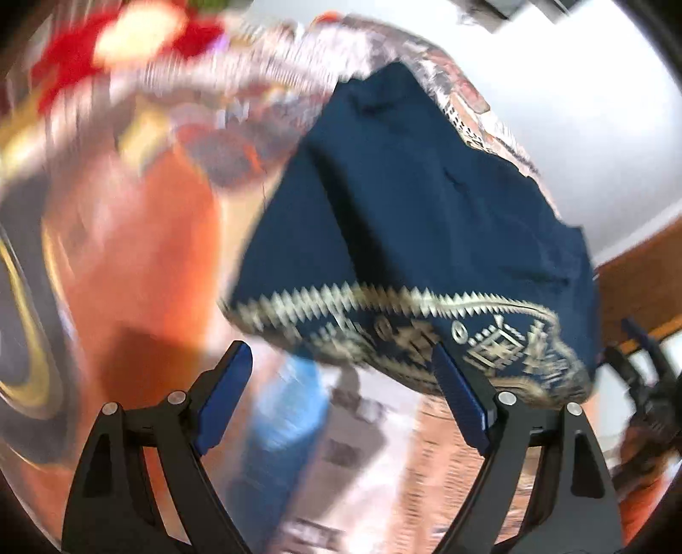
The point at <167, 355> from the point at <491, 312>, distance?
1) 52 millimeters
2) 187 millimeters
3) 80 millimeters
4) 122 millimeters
2)

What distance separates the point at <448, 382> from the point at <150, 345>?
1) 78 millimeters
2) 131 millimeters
2)

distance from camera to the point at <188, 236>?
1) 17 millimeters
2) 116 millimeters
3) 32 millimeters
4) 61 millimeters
2)

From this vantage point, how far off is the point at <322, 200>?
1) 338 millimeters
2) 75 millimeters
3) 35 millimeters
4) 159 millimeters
4)

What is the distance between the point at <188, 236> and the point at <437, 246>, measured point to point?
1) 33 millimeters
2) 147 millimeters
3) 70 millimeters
2)

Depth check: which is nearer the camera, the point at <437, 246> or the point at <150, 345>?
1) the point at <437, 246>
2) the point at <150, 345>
2)

